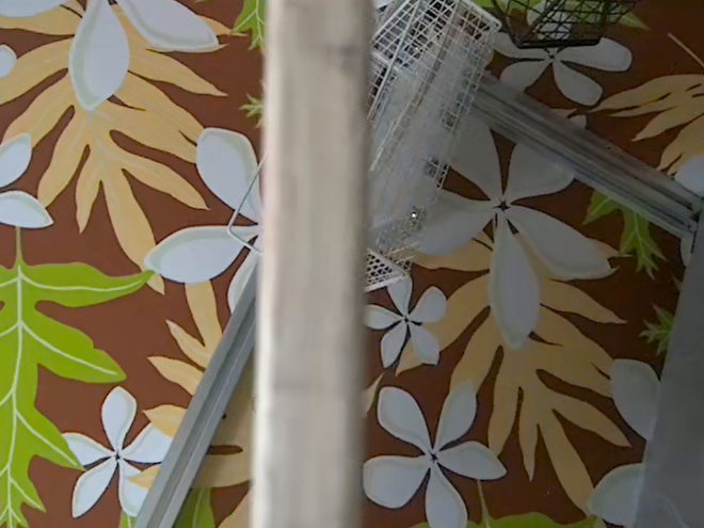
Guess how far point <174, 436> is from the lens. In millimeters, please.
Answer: 631 millimeters
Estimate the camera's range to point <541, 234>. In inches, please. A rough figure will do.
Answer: 33 inches
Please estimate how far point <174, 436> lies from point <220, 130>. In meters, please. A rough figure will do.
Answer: 0.29 meters
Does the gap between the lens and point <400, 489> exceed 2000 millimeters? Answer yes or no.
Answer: no
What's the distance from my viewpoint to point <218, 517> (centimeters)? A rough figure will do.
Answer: 65 centimeters
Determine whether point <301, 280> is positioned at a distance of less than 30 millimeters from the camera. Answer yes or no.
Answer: no
